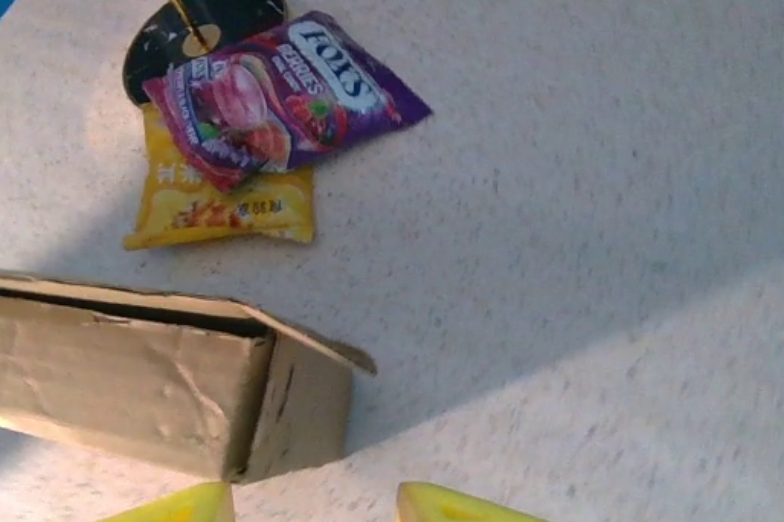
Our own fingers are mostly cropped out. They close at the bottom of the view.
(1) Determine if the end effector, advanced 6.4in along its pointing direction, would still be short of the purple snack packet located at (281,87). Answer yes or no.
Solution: Yes
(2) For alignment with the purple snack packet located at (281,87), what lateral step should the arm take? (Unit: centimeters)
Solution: Approximately 2.0cm left.
